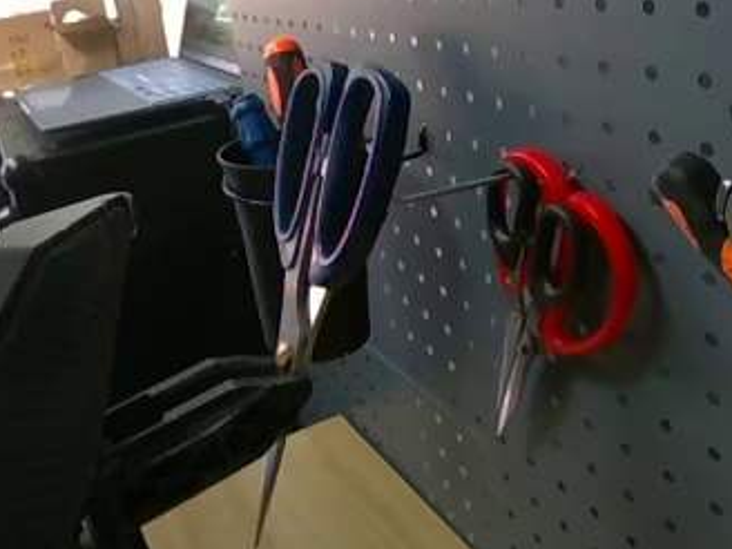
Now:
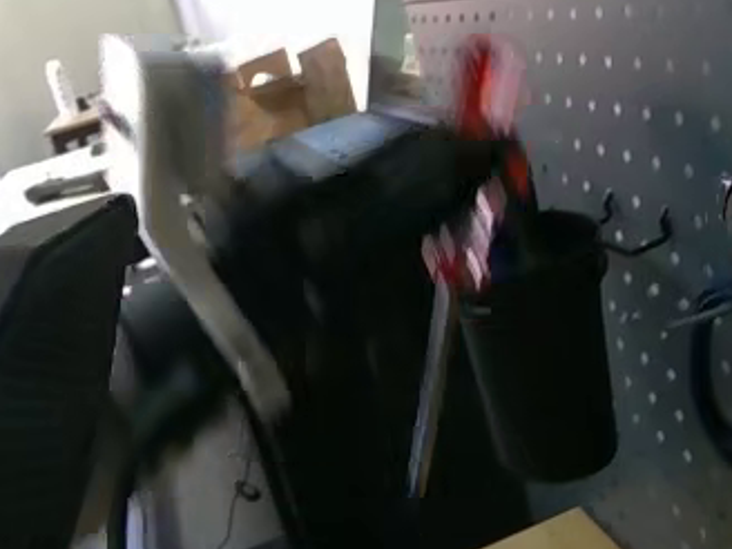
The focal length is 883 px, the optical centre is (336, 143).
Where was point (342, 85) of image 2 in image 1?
[156, 31]
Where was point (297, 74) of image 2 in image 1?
[112, 17]
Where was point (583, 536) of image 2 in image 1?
[343, 442]
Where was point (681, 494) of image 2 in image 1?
[424, 386]
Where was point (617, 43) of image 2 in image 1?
out of view
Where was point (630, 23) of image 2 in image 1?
out of view
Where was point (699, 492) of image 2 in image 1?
[437, 381]
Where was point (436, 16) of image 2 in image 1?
out of view
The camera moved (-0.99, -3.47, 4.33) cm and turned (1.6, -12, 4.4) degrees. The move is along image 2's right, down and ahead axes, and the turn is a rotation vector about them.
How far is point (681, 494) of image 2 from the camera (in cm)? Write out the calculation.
Same point in image 1: (424, 386)
Lens distortion: small
Without the rotation = (424, 386) rotated by (-1.6, 12, -4.4) degrees = (640, 410)
Disparity in y = 410 - 494 = -84 px
Pixels from centre = 410 - 143 = 267 px
Depth = (focal length * move down - pixels from centre * move ahead) / disparity = (883 * (-3.47) - 267 * 4.33) / (-84) = (-3064.01 - 1156.11) / (-84) = -4220.12 / (-84) = 50.2 cm
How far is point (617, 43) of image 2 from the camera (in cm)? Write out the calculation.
Same point in image 1: out of view, so can't triangulate
Depth by eye ≈ 41.9 cm
